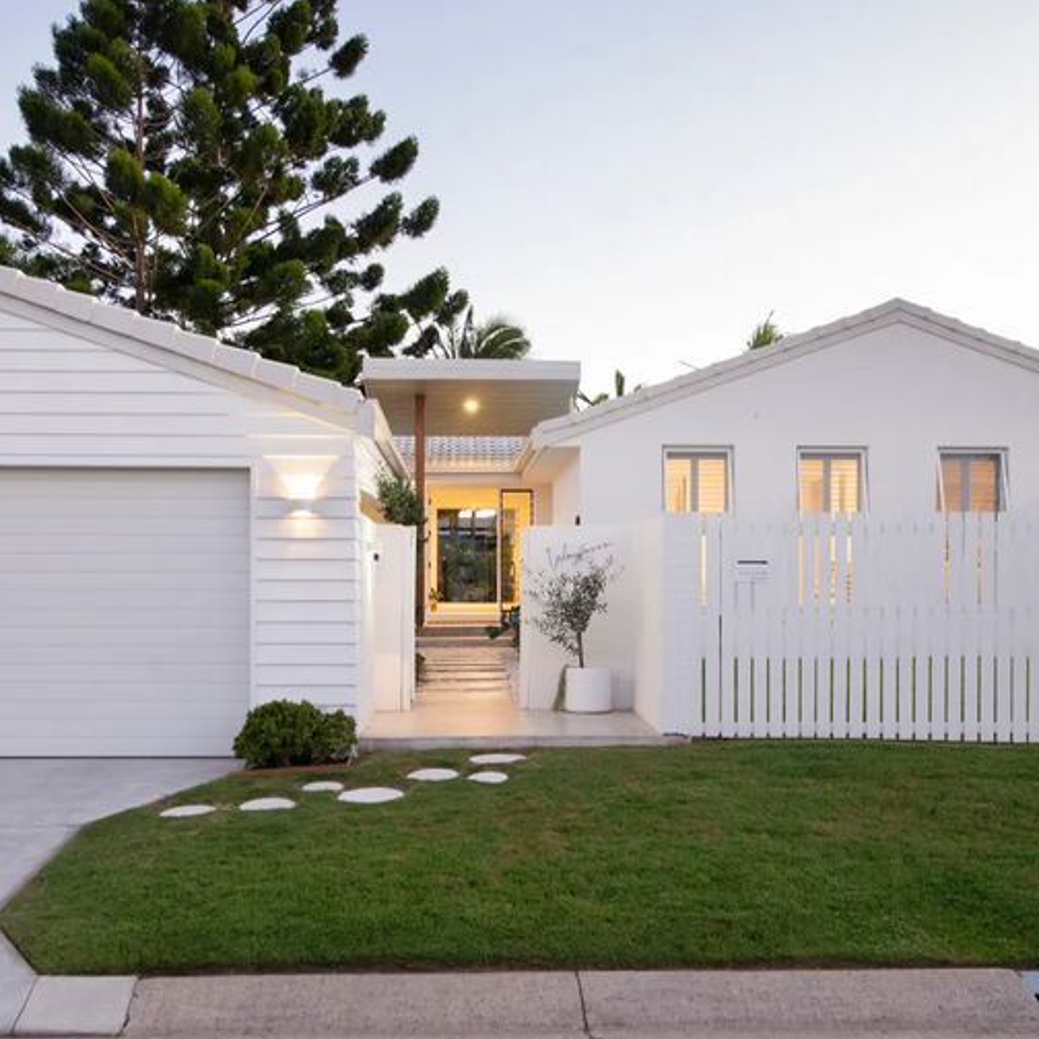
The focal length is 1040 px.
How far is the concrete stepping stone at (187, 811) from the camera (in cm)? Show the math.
Edge pixels: (159, 814), (216, 808)
Physical size ≈ 34.6 cm
Size in the image = √((216 − 159)² + (814 − 808)²) = 57 px
Depth = focal length × physical size ÷ size in the image = 1040 × 34.6 ÷ 57 = 631.3 cm
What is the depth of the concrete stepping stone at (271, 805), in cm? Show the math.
Edge pixels: (239, 805), (296, 803)
Physical size ≈ 34.9 cm
Size in the image = √((296 − 239)² + (805 − 803)²) = 57 px
Depth = focal length × physical size ÷ size in the image = 1040 × 34.9 ÷ 57 = 636.8 cm
